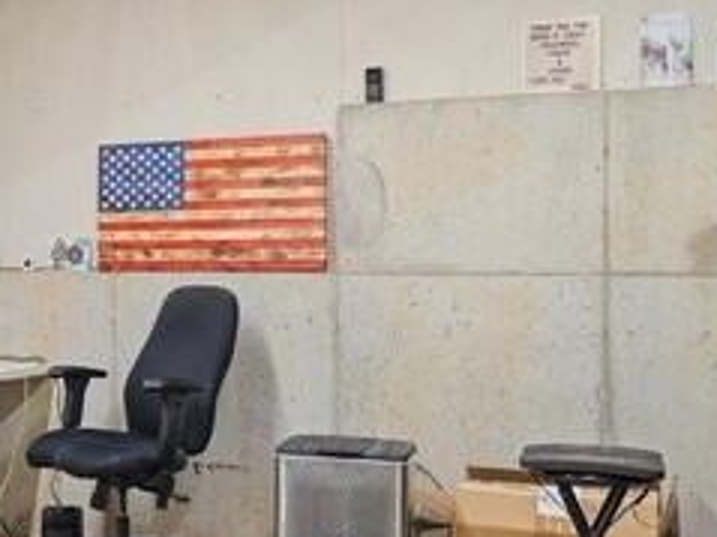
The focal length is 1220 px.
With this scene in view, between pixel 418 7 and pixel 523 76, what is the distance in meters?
0.50

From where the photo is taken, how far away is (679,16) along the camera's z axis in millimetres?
4784

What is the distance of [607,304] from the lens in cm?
477

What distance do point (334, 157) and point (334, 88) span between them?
0.94ft

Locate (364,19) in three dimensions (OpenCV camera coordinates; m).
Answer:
(0.01, -1.01, 5.07)

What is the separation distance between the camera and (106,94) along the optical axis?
539cm

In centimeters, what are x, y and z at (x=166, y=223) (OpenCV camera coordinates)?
(-83, -20, 527)

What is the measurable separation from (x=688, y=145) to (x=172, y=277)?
2.07m

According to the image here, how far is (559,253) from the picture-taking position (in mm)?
4830

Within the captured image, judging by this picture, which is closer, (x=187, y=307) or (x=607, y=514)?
(x=607, y=514)

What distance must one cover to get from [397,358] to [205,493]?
1015mm

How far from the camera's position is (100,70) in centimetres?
540

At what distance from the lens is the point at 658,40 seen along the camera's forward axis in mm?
4800

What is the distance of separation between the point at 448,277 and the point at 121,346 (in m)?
1.45

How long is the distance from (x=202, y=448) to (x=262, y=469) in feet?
1.78

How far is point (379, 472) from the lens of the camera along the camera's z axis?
4.30 meters

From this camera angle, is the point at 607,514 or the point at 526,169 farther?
the point at 526,169

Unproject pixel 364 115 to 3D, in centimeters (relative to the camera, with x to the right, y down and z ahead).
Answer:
(1, -61, 503)

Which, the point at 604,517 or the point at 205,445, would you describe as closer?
the point at 604,517

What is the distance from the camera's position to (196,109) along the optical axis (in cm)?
528

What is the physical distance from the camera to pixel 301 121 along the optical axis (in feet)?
16.9
